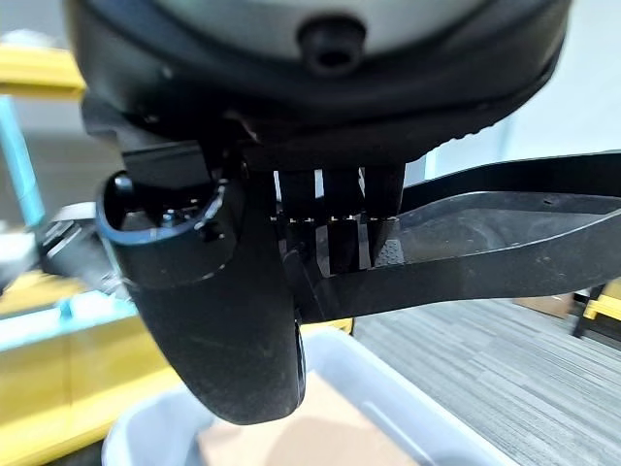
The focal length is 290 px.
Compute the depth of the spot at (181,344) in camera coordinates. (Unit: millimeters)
71
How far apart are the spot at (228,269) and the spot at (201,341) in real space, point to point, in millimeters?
21
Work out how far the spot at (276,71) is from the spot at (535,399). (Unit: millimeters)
1391
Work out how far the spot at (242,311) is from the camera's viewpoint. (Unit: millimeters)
71
